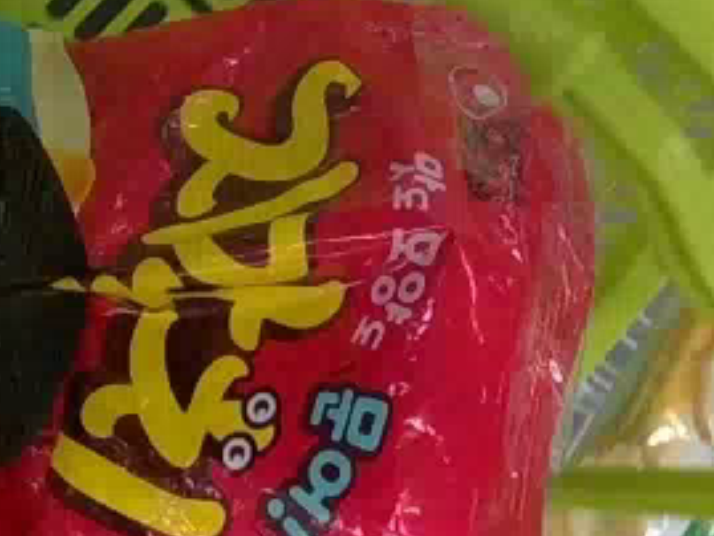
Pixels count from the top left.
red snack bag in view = Yes
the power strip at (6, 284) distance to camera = Power strip not found
